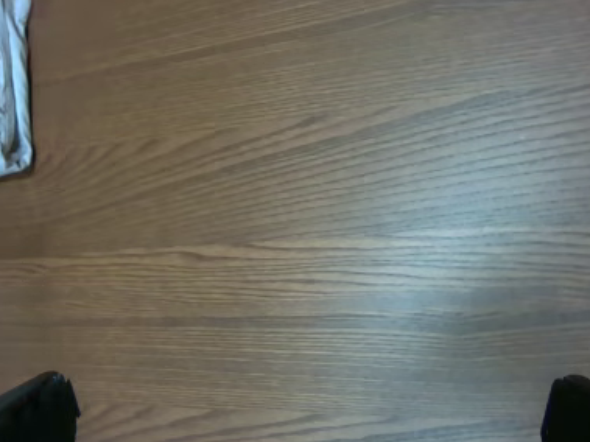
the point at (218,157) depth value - 526 mm.
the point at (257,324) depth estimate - 497 mm.
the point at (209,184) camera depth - 527 mm.
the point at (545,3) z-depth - 434 mm.
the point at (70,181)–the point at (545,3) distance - 522 mm.
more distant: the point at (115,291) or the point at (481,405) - The point at (115,291).
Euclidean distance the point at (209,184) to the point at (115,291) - 157 mm.
